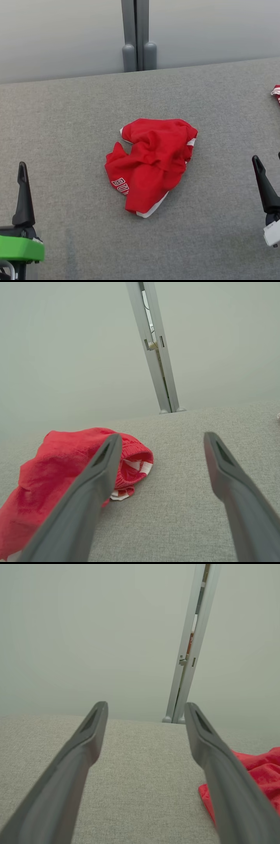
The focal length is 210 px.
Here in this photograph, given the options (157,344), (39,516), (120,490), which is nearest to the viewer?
(39,516)

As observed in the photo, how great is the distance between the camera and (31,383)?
918 mm

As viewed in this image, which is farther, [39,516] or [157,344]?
[157,344]

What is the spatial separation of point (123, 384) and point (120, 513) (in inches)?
23.60

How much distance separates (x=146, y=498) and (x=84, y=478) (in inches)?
7.93

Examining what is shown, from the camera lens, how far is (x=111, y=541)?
23.1cm

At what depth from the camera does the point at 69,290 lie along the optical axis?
26.84 inches

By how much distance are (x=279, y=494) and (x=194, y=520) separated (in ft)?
0.325

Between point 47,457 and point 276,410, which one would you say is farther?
point 276,410

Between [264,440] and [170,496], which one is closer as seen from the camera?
[170,496]

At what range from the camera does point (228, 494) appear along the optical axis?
3.02 inches

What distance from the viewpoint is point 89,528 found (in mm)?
70

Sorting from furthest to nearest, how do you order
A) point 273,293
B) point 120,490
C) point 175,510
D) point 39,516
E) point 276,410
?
point 273,293 > point 276,410 > point 120,490 > point 175,510 > point 39,516

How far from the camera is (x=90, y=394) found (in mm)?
863

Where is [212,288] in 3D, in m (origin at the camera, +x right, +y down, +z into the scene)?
(0.206, -0.381, 0.565)

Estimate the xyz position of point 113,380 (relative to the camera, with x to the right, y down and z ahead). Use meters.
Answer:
(-0.098, -0.161, 0.801)

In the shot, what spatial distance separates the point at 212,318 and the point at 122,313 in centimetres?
28.8

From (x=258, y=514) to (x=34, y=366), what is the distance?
0.964 meters

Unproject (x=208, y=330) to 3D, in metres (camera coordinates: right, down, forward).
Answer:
(0.212, -0.285, 0.622)

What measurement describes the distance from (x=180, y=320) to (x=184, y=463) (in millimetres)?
507

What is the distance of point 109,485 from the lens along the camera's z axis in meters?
0.088

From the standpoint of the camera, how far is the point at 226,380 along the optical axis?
0.681 metres

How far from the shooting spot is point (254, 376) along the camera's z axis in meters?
0.649
